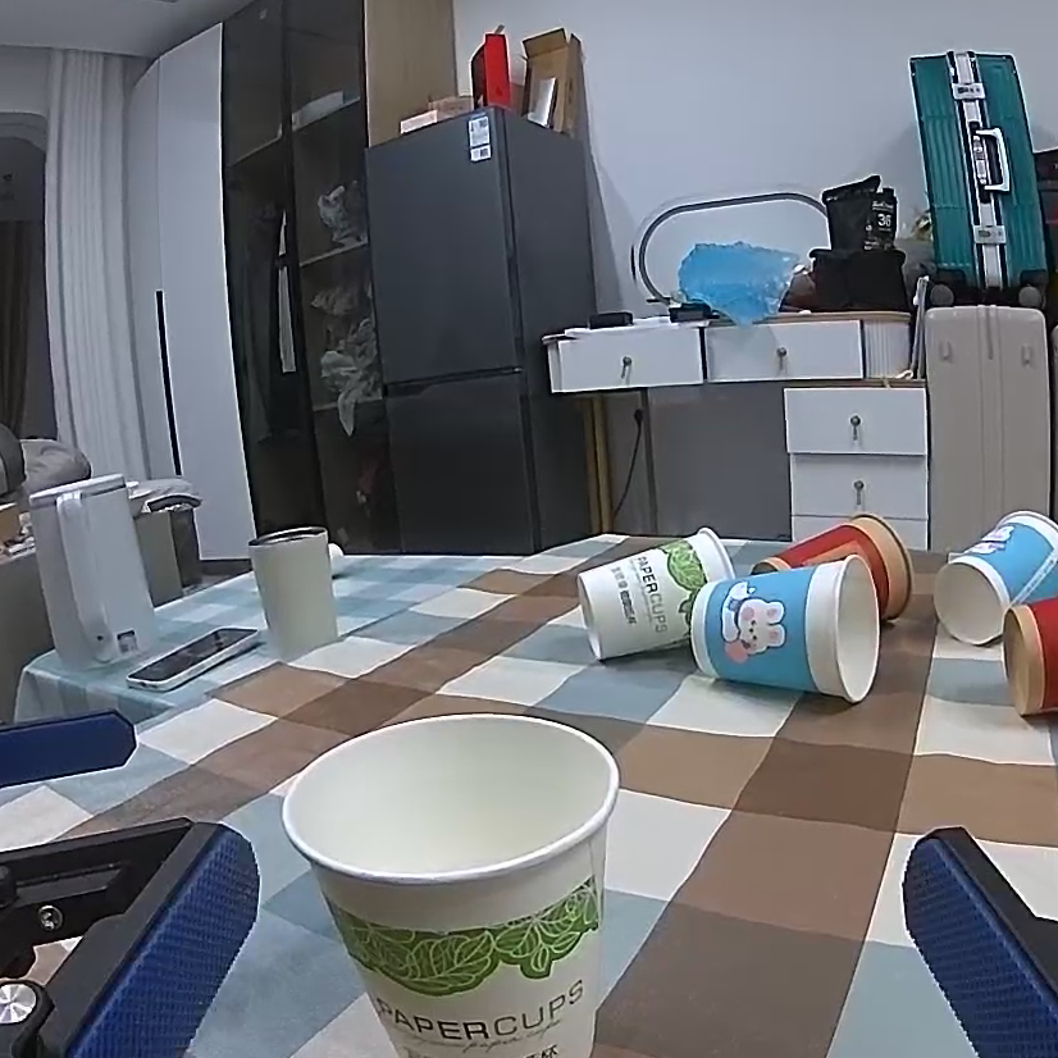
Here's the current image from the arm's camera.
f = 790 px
Query: If the blue bunny cup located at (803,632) gets towed away from the middle of the image, which side goes last, left or right?
Options: right | left
Result: left
Query: If the robot clears objects from right to left in the image, which does it pick first, the blue bunny cup or the phone?
Options: the blue bunny cup | the phone
Result: the blue bunny cup
Query: To get the white kettle more centred, should the arm rotate the camera a bit left?
Options: yes | no
Result: yes
Query: Adding atmospheric haze in post, where far objects fade toward gray, which of the white kettle or the blue bunny cup would keep more of its original color?
Options: the white kettle | the blue bunny cup
Result: the blue bunny cup
Query: If the camera moved only as far as the blue bunny cup is away, would it still fall short of the white kettle?
Options: no | yes
Result: yes
